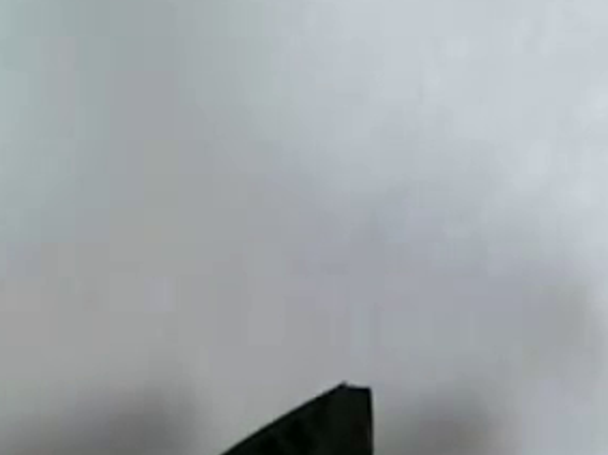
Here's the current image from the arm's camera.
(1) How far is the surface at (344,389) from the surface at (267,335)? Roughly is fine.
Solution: 3 centimeters.
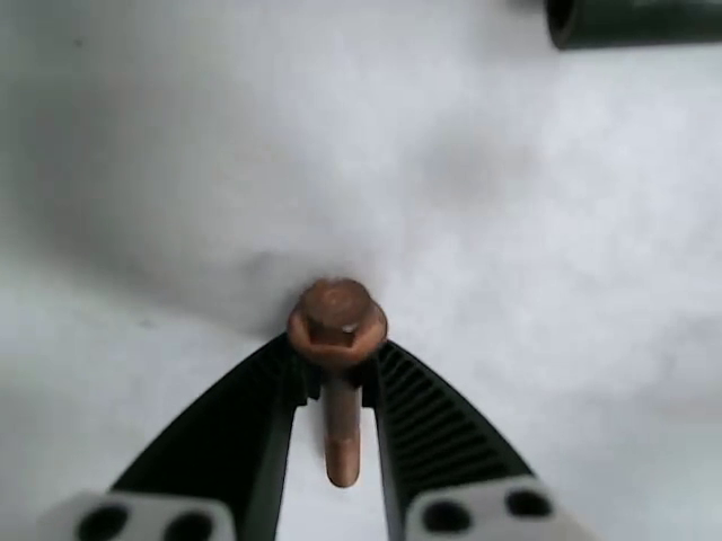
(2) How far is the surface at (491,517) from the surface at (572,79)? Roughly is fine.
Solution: 7 centimeters.
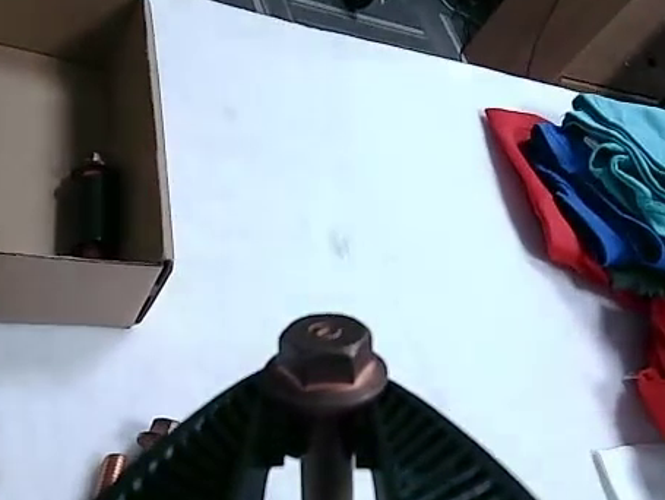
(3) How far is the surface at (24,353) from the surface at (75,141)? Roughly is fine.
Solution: 12 centimeters.
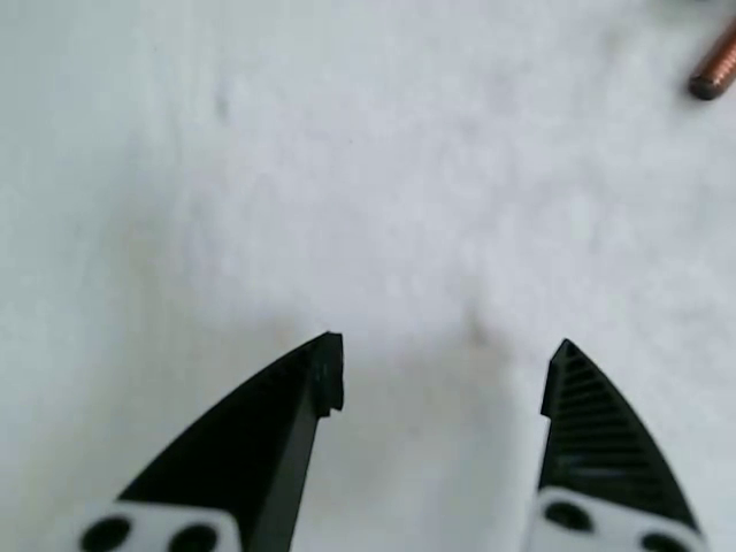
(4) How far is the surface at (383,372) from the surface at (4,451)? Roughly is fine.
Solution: 13 centimeters.
